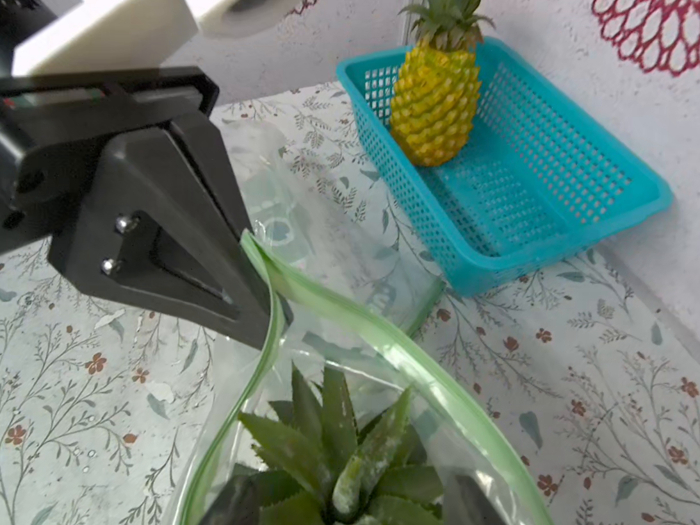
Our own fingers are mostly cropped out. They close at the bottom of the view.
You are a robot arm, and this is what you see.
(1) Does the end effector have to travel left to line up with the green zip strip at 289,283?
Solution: yes
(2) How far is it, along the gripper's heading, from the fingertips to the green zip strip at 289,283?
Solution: Around 2.9 inches to go.
